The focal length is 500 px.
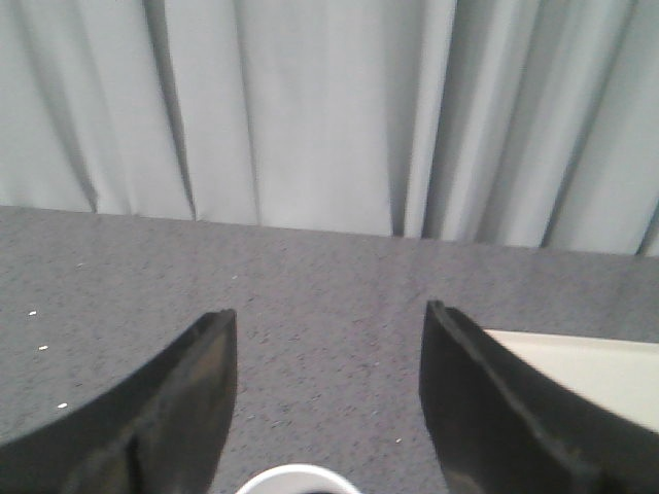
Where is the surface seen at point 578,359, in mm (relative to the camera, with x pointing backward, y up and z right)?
(-535, -143, 260)

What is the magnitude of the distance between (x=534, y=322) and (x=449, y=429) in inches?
21.09

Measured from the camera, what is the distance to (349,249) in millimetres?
682

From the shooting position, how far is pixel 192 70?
0.58 meters

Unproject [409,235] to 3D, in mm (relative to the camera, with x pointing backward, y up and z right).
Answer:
(-728, -16, 114)

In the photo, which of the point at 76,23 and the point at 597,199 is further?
the point at 597,199

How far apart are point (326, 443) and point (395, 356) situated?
125 mm

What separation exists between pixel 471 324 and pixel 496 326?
1.661ft

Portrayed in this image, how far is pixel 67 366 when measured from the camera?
0.48m

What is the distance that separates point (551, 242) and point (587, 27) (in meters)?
0.32

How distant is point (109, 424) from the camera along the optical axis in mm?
69

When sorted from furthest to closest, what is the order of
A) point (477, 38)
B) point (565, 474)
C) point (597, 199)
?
point (597, 199), point (477, 38), point (565, 474)

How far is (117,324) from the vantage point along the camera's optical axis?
53.5 centimetres

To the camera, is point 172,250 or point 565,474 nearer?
point 565,474

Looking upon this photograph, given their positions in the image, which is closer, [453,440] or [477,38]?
[453,440]

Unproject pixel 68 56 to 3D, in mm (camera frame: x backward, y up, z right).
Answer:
(-603, 199, -310)

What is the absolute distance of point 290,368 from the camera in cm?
50.3

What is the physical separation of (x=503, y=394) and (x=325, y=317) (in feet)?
1.62

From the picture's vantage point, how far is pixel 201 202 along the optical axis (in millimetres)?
691

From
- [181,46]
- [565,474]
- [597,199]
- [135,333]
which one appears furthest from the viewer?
[597,199]

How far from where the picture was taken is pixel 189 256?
2.104ft

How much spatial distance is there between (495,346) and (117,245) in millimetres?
631

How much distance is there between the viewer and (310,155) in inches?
26.02
